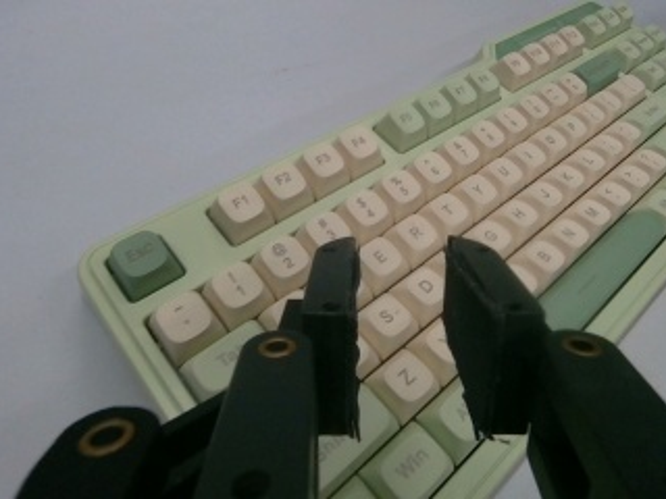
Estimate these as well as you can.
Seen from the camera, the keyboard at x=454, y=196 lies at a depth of 182 millimeters.
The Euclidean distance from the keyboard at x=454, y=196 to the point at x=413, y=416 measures 90 millimeters.
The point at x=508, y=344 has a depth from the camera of 73 millimeters.
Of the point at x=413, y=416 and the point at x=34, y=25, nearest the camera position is the point at x=413, y=416.
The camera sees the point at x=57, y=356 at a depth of 165 millimeters.
